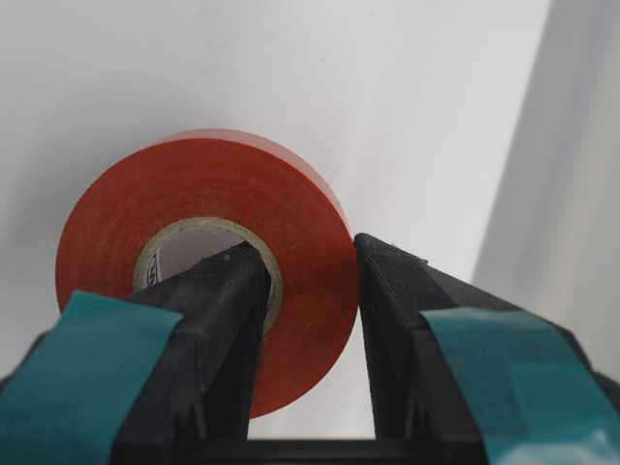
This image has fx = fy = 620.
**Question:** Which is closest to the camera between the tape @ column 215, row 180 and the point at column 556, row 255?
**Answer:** The tape @ column 215, row 180

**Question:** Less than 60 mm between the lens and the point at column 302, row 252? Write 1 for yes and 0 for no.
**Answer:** 0

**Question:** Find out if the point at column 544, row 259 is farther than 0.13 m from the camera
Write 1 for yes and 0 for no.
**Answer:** 1

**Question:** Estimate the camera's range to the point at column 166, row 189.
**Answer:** 13.7 cm

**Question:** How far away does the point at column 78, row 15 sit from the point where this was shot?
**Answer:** 17.4 cm

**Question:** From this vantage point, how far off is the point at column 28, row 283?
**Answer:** 18.6 cm

